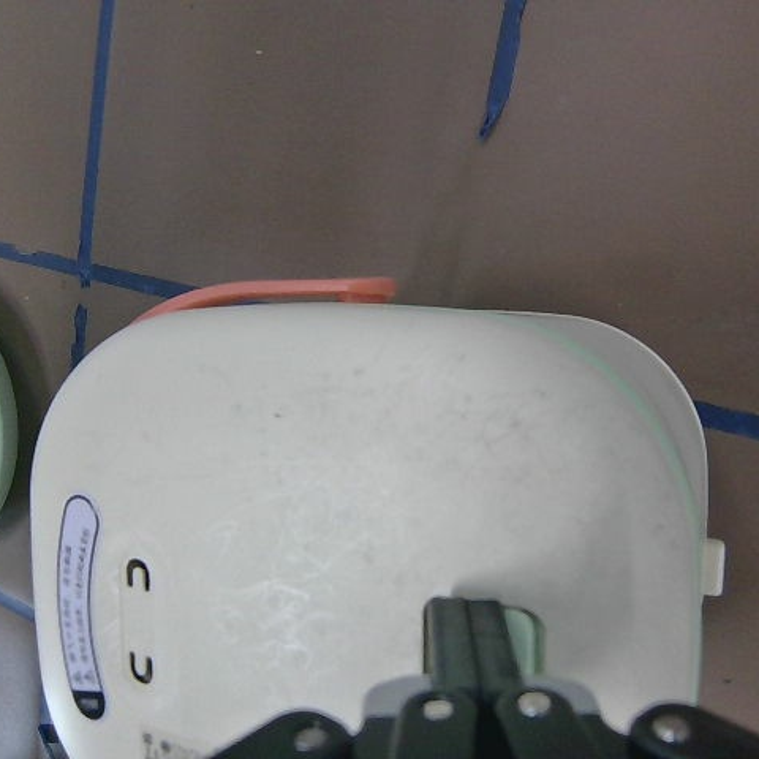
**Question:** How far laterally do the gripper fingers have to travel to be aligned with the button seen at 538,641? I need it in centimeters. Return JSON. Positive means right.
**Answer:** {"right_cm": 1.5}

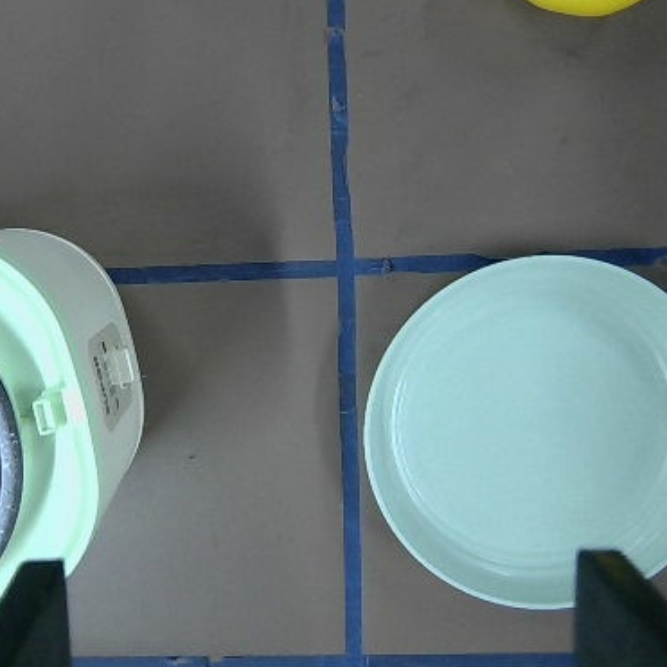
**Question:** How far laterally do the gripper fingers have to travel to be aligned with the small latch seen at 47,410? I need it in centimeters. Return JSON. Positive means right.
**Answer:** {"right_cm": -9.2}

